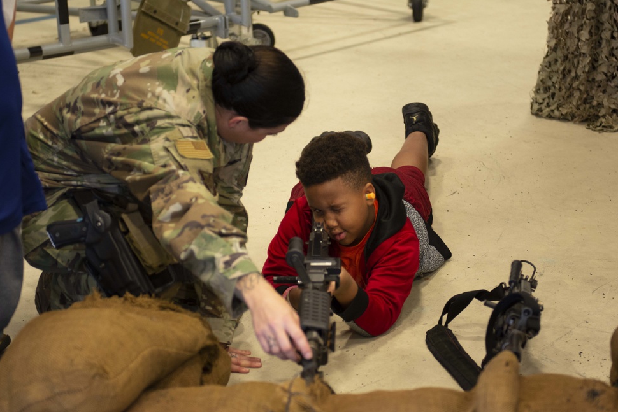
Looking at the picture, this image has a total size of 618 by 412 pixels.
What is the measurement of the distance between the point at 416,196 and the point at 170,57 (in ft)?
3.59

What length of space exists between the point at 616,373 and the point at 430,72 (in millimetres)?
3062

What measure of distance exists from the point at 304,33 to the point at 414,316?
344 centimetres

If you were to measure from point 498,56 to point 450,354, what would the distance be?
311cm

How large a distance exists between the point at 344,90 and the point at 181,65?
7.95 ft

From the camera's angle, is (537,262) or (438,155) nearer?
(537,262)

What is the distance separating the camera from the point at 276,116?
65.0 inches

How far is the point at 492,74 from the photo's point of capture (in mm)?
4312

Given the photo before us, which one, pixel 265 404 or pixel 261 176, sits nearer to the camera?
pixel 265 404

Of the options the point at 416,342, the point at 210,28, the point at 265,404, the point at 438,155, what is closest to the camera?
the point at 265,404

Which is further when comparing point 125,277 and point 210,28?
point 210,28

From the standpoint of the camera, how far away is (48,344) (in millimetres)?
1329

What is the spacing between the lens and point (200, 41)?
342 cm

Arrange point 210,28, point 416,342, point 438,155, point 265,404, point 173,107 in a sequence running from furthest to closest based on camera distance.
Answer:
1. point 210,28
2. point 438,155
3. point 416,342
4. point 173,107
5. point 265,404

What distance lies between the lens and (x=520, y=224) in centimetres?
267

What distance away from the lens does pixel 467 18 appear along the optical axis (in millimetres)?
5535

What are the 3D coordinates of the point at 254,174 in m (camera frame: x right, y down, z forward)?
(-0.24, -0.14, 3.13)

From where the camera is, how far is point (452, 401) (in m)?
1.36

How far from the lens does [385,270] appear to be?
207 cm

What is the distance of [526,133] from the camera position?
350 cm

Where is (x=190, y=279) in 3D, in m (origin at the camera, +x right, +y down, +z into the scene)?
(-0.32, 0.20, 1.91)

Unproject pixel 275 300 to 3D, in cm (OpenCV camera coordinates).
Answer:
(-6, 17, 130)

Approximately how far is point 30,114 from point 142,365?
2656 mm
